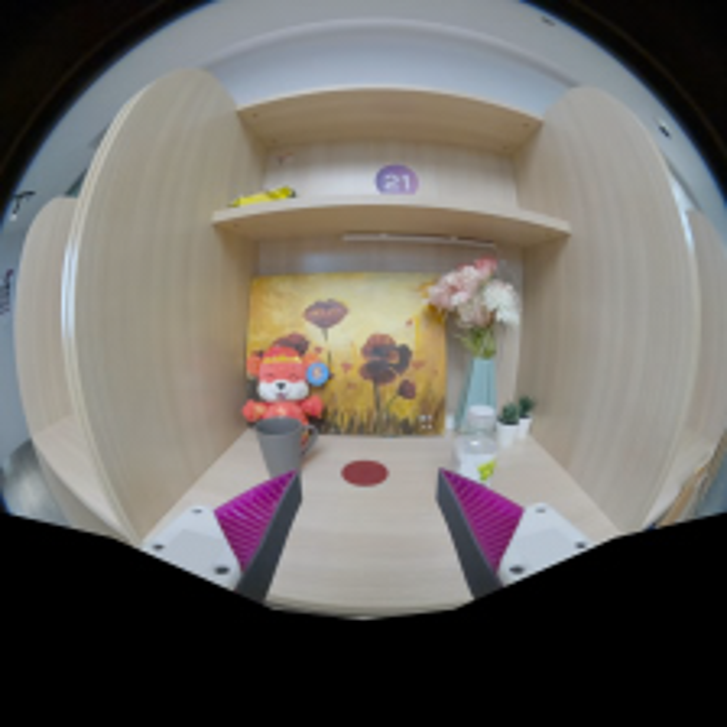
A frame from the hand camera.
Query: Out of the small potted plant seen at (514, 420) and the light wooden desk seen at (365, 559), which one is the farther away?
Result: the small potted plant
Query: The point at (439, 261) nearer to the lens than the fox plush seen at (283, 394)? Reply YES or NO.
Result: NO
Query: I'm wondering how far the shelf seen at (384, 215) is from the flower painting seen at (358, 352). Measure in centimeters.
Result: 31.9 cm
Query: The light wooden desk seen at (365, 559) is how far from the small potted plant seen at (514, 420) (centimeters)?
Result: 47.2 cm
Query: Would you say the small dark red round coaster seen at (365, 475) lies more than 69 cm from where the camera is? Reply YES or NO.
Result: NO
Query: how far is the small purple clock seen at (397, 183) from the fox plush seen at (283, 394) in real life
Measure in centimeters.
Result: 59.1 cm
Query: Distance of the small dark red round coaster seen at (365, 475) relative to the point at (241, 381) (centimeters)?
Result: 39.2 cm
